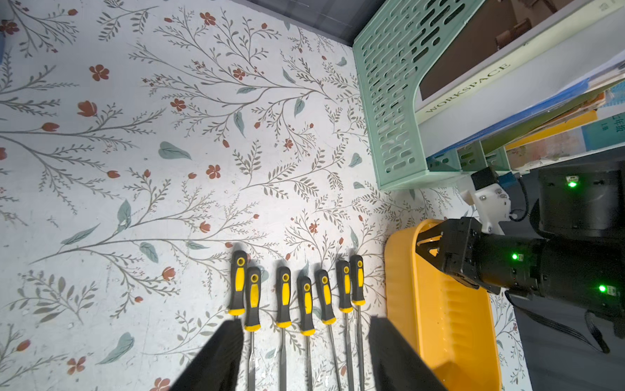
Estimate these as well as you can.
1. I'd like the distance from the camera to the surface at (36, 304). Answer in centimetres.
Approximately 17.7 centimetres.
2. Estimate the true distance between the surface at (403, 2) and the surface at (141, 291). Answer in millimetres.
Approximately 456 millimetres.
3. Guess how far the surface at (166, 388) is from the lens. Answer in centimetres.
Approximately 20.6 centimetres.
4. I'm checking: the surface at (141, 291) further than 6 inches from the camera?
Yes.
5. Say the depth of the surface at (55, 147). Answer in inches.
Approximately 7.9 inches.
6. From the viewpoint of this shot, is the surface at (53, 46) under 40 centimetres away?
Yes.
